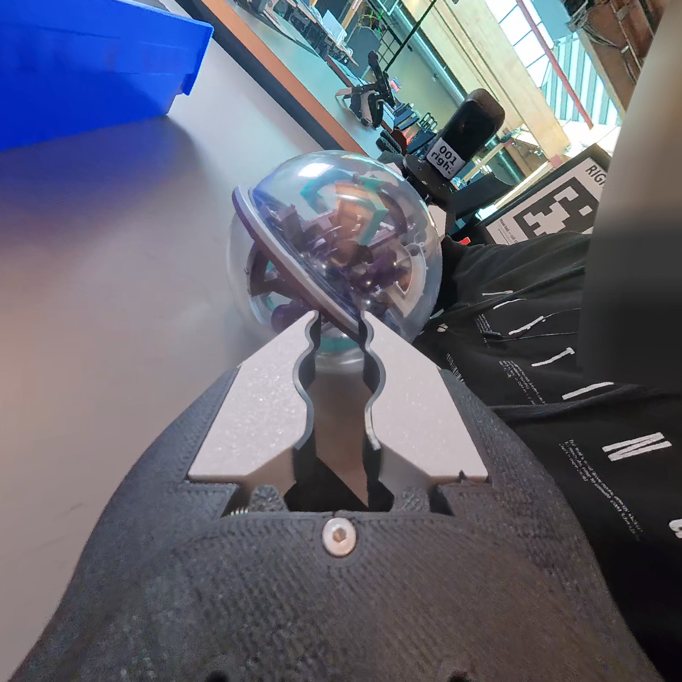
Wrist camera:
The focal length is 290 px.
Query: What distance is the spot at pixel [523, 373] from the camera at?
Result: 26.6 centimetres
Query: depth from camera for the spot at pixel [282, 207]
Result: 15.2 centimetres
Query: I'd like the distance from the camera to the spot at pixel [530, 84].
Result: 494.4 centimetres
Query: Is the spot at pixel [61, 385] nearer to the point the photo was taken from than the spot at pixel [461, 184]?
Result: Yes
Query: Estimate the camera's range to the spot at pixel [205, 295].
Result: 22.9 centimetres
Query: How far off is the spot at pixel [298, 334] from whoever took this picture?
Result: 11.3 centimetres
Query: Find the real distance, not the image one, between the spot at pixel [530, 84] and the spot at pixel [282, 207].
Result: 727.8 centimetres
